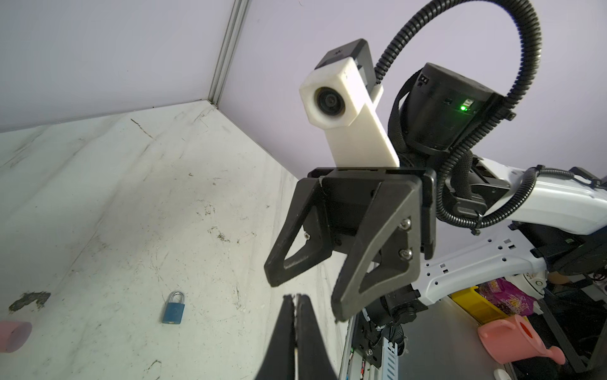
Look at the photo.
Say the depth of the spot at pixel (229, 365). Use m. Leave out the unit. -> 0.322
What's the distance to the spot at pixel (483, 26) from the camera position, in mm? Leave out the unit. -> 479
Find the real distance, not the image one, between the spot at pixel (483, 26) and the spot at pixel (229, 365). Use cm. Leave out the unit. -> 80.2
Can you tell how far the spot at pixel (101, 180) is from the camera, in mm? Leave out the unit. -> 395
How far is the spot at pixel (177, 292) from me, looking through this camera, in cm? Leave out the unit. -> 34.2
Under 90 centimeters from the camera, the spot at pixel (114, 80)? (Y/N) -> Y
